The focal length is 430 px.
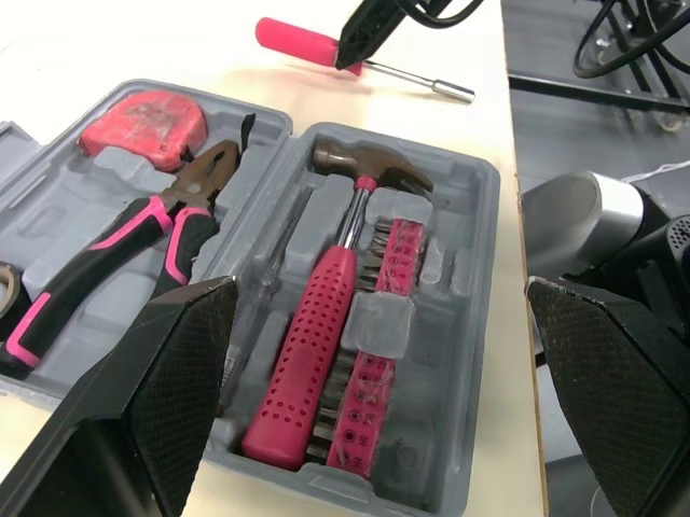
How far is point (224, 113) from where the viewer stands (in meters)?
0.27

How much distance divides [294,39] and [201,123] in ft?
0.37

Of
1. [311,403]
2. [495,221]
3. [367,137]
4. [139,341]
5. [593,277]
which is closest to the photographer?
[139,341]

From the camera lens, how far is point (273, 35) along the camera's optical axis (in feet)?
1.05

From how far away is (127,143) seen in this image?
23.9 centimetres

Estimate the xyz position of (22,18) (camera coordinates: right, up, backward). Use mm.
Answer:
(-283, 204, -367)

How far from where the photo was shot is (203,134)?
259mm

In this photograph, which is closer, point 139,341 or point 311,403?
point 139,341

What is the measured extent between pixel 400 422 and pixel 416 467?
0.058 feet

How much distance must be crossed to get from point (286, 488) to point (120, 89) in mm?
254

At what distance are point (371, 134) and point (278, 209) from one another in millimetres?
83

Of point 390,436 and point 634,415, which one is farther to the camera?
point 390,436

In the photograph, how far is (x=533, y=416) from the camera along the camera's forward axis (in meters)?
0.18

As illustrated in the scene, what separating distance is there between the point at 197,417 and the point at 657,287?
0.31 meters

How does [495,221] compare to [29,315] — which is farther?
[495,221]

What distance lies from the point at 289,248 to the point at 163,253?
0.203 ft

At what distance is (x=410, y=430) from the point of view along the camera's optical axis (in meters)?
0.17

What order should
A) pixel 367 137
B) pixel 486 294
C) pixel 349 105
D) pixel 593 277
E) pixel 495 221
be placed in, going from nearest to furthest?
pixel 486 294 < pixel 495 221 < pixel 367 137 < pixel 349 105 < pixel 593 277

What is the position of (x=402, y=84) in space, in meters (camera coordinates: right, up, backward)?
(0.044, 0.133, -0.334)

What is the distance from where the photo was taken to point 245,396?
0.17m

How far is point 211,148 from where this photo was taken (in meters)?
0.25

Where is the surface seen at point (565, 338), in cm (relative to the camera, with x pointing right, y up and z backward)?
(4.5, -1.8, -8.6)

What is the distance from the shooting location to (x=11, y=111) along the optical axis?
284mm
